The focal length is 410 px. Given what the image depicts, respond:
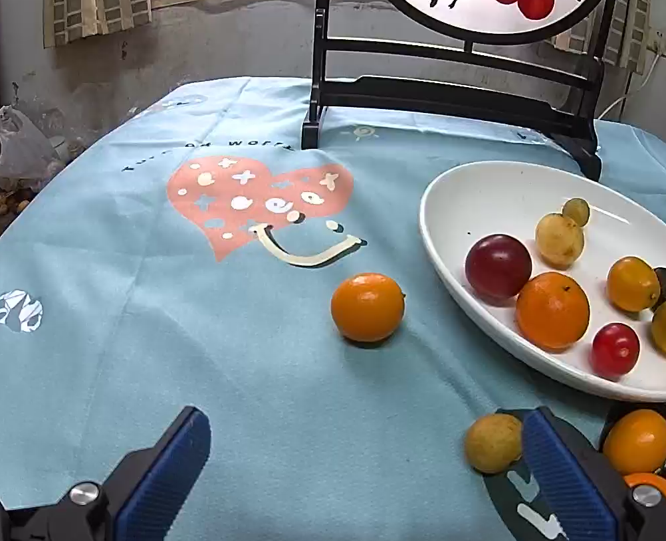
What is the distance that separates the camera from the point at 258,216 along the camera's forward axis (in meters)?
0.300

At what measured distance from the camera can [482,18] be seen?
0.381 m

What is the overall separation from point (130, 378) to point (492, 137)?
469 millimetres

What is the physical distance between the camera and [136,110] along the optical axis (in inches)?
41.88

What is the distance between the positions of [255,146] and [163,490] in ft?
1.201

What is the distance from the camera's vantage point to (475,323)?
0.208 meters

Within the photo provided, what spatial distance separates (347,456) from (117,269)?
19.2 cm

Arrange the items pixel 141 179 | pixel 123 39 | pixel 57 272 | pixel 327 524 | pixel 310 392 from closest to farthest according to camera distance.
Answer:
pixel 327 524
pixel 310 392
pixel 57 272
pixel 141 179
pixel 123 39

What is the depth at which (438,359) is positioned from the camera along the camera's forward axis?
209 millimetres

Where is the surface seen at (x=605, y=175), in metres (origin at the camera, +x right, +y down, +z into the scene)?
(0.340, -0.127, 0.424)

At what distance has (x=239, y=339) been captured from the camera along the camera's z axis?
215 mm

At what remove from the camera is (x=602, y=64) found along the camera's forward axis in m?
0.376

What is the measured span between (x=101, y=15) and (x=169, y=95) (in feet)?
1.798

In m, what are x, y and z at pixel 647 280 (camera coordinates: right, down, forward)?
(0.205, 0.003, 0.211)

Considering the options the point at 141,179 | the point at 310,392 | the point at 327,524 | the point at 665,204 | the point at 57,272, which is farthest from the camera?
the point at 665,204

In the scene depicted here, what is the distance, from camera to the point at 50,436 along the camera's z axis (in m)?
0.159

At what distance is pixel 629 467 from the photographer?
0.138m

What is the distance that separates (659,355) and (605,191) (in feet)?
0.602

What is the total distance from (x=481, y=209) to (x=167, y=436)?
291mm

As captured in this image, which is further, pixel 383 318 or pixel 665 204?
pixel 665 204

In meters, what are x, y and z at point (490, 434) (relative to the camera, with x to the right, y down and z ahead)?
(0.067, 0.070, 0.156)

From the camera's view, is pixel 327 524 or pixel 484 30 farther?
pixel 484 30
